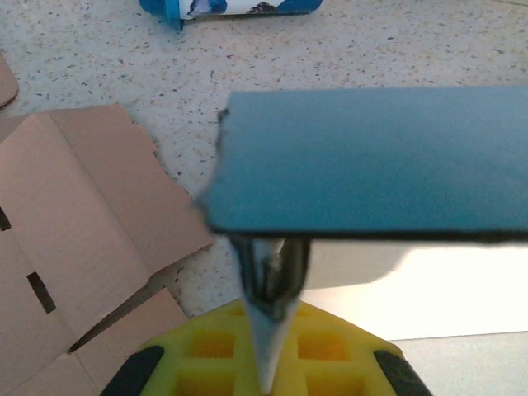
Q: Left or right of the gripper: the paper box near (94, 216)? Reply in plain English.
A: The lateral correction needed for the paper box near (94, 216) is to the left.
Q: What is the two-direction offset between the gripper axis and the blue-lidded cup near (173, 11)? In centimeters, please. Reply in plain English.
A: The alignment correction needed for the blue-lidded cup near (173, 11) in the end effector's frame is 5.8cm left and 8.5cm up.
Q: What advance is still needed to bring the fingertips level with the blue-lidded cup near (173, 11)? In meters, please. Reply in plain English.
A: The gripper's remaining advance to be level with the blue-lidded cup near (173, 11) is 0.152m.
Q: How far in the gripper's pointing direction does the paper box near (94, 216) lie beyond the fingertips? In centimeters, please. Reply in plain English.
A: The fingertips would draw even with the paper box near (94, 216) after a forward move of 5.1cm.
